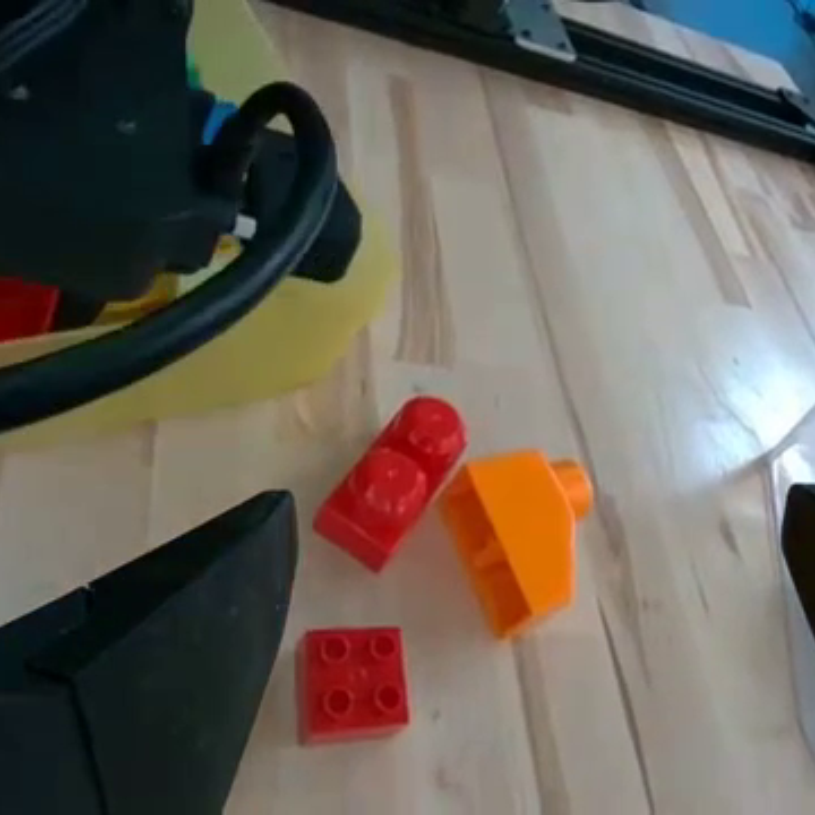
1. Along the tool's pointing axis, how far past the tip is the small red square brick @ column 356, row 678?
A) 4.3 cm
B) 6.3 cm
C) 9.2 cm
C) 9.2 cm
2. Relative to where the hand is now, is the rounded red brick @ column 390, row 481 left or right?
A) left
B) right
A) left
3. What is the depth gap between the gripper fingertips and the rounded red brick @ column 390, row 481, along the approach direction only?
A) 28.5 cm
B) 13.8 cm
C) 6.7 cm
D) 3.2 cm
B) 13.8 cm
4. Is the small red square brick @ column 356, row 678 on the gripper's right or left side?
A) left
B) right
A) left
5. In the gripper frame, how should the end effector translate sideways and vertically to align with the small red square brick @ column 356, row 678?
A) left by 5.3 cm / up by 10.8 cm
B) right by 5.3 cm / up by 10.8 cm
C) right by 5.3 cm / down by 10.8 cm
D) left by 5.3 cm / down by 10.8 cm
D) left by 5.3 cm / down by 10.8 cm
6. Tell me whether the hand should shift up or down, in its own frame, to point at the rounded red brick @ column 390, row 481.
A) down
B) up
A) down
